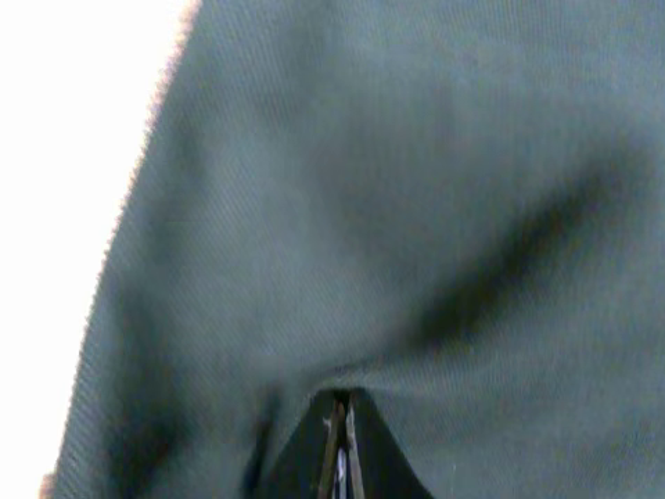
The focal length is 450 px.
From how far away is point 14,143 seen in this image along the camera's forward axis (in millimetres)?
85

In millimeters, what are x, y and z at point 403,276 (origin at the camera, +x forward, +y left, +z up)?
(108, -17, -6)

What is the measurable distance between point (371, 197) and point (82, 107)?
6.1 cm

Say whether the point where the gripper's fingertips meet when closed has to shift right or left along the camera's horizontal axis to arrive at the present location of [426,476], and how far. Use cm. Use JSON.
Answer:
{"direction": "right", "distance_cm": 2.2}

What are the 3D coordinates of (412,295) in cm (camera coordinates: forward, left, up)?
(10.9, -1.9, -1.1)

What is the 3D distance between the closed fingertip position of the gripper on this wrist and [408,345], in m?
0.024

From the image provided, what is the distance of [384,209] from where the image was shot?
10.5cm

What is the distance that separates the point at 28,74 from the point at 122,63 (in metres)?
0.016

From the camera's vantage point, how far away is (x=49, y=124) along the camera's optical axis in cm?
8.5

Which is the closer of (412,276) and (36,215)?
(36,215)

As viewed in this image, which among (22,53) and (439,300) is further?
(439,300)

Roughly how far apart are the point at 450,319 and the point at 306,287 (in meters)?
0.037

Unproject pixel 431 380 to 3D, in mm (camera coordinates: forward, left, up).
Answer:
(110, -25, -32)

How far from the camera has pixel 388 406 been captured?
0.109m

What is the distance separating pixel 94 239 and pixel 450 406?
0.296ft

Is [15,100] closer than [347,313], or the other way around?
[15,100]

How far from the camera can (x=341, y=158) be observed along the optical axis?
0.338 ft

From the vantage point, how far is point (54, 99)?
8.5 cm

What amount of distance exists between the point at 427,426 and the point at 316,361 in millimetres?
34

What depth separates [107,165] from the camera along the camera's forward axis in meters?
0.088

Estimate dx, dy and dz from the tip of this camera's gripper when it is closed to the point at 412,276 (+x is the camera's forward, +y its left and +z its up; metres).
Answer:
(0.013, -0.017, 0.028)

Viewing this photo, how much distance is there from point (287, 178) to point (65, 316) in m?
0.053

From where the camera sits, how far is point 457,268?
11.0cm

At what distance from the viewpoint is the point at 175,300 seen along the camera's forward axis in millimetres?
97
